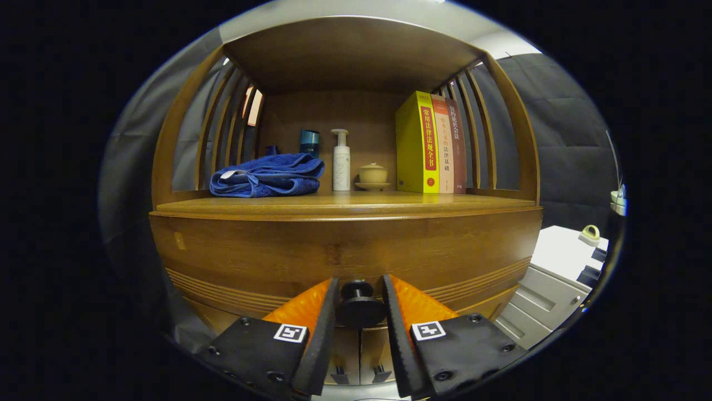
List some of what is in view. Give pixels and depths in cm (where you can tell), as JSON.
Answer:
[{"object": "table", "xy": [345, 205]}, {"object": "dark blue container", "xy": [310, 142], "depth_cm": 45.1}, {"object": "wooden cabinet", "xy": [345, 250], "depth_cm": 15.3}, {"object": "white pump bottle", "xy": [341, 160], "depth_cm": 47.8}, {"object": "folded blue towel", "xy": [268, 176], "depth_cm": 24.0}, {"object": "saucer", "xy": [372, 185], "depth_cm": 46.4}]

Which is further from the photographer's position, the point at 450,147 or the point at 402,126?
the point at 402,126

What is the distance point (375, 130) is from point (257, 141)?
0.375 metres

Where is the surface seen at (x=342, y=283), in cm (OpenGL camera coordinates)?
(-1.7, -8.0, -15.4)

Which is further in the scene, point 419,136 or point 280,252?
point 419,136

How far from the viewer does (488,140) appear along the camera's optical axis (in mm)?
285

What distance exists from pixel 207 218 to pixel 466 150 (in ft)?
1.646

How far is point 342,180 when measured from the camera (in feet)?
1.606

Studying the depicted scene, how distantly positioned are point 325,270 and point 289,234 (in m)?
0.049

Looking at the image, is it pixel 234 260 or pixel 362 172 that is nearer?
pixel 234 260

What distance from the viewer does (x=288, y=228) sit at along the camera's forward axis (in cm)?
14.6

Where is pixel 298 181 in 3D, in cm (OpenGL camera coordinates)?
(-9.4, 4.6, -26.5)

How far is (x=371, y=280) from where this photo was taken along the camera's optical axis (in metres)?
0.156

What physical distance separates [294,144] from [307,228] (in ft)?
1.487

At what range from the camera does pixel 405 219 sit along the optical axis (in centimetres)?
15.5

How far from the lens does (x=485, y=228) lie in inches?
6.54

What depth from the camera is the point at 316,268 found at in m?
0.151

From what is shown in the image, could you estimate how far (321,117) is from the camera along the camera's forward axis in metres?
0.498
